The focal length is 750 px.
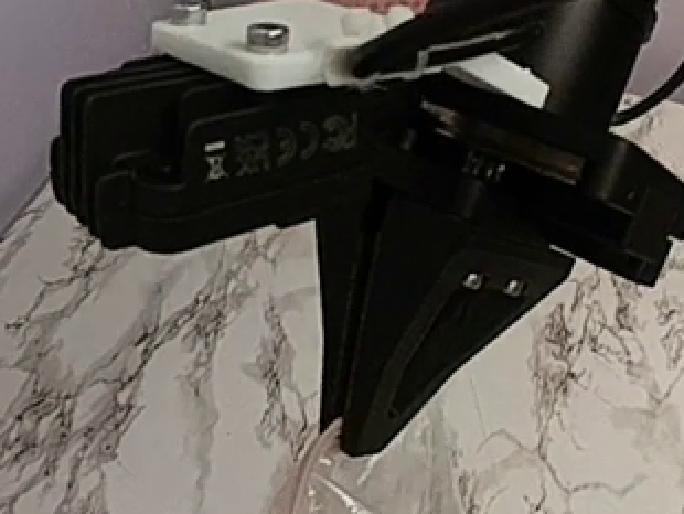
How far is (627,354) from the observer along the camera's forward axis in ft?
1.722

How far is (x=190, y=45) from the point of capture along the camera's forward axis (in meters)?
0.116

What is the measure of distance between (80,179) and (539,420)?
44.3cm

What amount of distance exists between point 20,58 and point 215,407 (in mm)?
380

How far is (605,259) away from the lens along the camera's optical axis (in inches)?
6.94

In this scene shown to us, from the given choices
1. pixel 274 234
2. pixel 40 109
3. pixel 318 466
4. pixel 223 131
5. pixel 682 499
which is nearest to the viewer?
pixel 223 131

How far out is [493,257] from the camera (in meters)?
0.173

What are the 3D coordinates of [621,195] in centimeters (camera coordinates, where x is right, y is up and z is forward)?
(5.6, 1.2, 14.2)

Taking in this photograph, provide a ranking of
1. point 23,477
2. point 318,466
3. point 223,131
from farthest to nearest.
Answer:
1. point 23,477
2. point 318,466
3. point 223,131

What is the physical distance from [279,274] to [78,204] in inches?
19.18

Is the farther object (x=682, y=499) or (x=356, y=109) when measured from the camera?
(x=682, y=499)

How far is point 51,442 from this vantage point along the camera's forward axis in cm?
50.8

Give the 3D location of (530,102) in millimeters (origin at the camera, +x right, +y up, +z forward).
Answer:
(39, 32, 149)

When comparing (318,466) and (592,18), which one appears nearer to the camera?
(592,18)

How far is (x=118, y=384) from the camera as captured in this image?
0.539 metres

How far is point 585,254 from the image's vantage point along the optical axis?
0.577 ft

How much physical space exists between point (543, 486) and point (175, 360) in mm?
281

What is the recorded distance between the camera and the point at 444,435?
1.613ft

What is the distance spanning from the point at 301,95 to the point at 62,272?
0.554 m

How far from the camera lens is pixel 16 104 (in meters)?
0.653

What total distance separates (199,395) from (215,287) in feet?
0.328

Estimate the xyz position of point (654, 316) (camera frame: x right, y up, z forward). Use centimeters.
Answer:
(24.2, -5.0, 54.6)

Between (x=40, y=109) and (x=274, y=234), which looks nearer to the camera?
(x=274, y=234)
